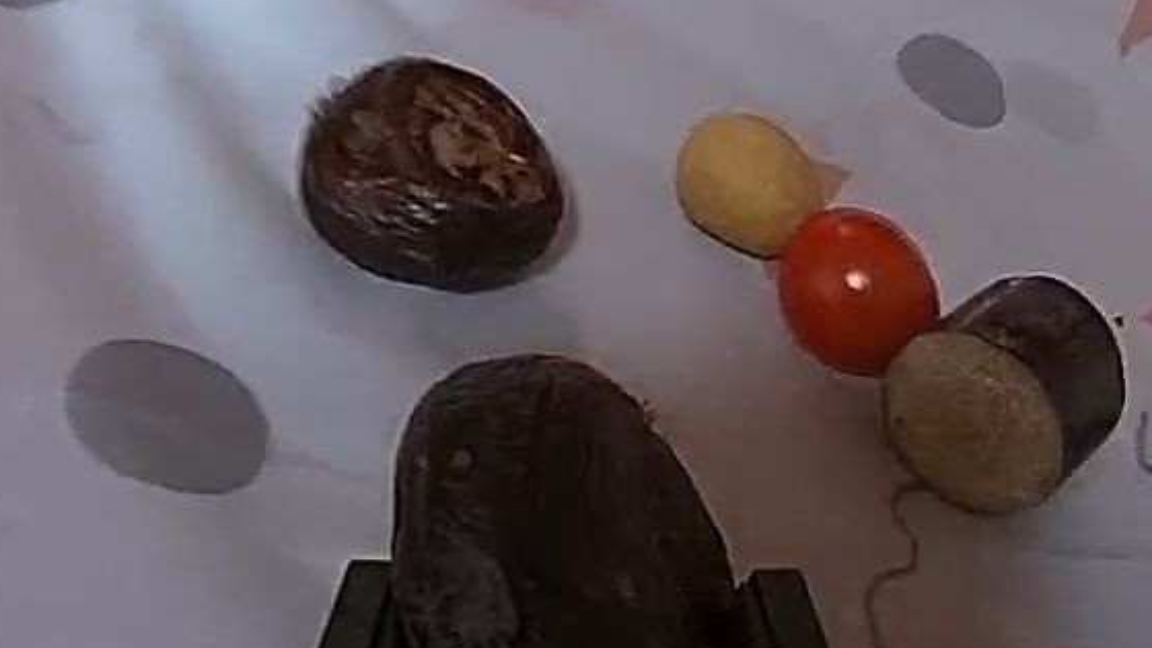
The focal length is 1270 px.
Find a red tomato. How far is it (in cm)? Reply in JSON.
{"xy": [858, 289], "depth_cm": 21.5}
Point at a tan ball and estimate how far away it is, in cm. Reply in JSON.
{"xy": [745, 182], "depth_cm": 23.0}
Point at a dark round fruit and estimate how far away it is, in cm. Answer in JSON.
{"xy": [437, 175], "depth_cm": 20.2}
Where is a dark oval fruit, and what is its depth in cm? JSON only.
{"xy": [560, 583], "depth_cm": 9.9}
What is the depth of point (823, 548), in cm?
19.4
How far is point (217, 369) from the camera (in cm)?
18.6
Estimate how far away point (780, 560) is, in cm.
18.9
